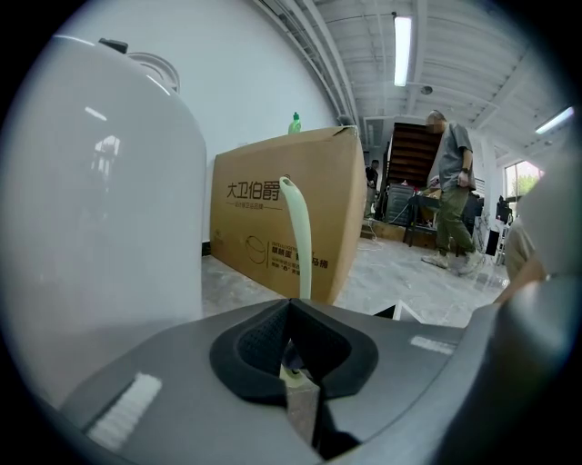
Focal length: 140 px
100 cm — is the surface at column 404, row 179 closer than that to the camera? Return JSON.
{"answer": false}
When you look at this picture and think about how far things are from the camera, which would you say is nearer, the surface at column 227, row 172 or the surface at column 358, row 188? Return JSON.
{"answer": "surface at column 358, row 188"}
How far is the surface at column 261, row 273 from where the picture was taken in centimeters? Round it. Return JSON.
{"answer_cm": 58}
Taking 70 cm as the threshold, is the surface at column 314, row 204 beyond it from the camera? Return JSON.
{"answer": false}
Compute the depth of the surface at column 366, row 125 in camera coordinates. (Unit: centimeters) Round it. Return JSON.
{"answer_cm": 242}
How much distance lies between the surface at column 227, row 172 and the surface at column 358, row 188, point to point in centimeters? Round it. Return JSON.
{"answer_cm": 62}
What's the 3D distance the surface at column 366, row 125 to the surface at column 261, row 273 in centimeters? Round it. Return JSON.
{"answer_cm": 365}
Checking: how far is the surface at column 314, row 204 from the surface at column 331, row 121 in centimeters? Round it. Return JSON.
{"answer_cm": 284}
